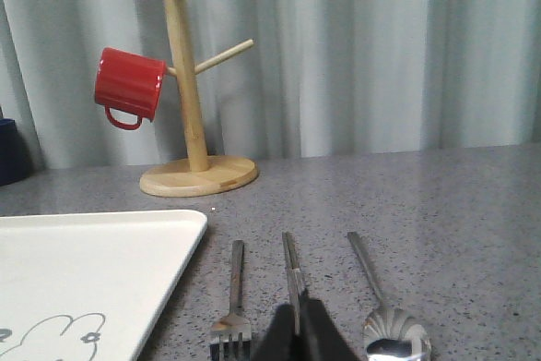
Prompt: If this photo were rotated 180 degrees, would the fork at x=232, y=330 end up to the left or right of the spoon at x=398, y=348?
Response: Right

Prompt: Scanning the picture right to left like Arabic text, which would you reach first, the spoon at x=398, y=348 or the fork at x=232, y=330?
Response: The spoon

